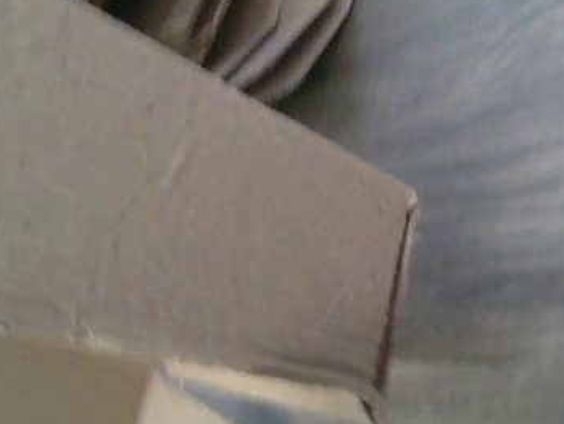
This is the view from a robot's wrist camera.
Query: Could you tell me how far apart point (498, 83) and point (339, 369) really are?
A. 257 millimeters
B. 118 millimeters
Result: B. 118 millimeters
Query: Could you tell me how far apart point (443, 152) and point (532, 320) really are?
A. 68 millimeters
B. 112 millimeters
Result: A. 68 millimeters
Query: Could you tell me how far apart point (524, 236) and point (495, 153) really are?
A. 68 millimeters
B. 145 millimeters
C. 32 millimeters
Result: C. 32 millimeters
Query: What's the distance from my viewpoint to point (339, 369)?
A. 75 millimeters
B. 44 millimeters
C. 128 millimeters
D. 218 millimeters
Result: C. 128 millimeters
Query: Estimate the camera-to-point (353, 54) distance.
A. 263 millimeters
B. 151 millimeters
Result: A. 263 millimeters
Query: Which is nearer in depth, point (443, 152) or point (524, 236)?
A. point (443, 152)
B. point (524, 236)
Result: B. point (524, 236)
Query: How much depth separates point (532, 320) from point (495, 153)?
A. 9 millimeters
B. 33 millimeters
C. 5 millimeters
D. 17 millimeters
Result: B. 33 millimeters
